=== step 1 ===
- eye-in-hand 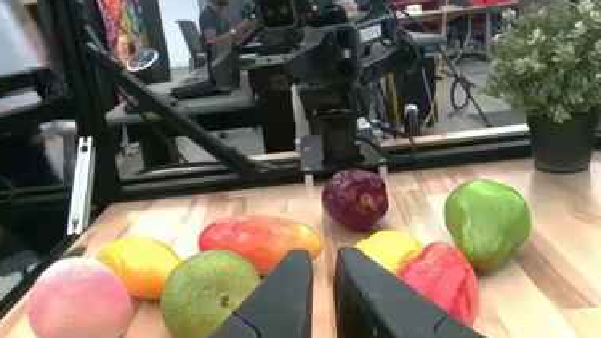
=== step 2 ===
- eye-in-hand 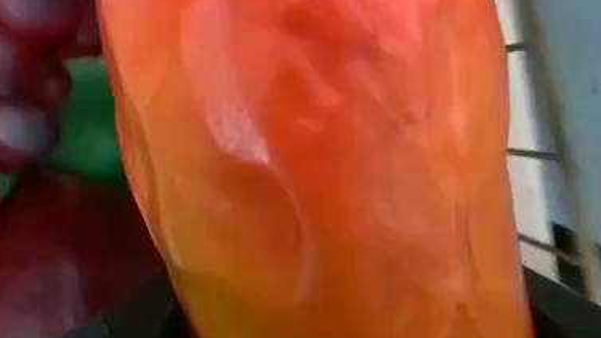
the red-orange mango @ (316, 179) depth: 63 millimetres
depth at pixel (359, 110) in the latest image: 63 millimetres
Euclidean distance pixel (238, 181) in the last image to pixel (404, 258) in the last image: 22 millimetres
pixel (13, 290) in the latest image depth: 115 millimetres
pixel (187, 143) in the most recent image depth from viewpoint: 65 millimetres
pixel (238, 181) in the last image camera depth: 64 millimetres
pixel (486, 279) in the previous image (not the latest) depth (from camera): 461 millimetres
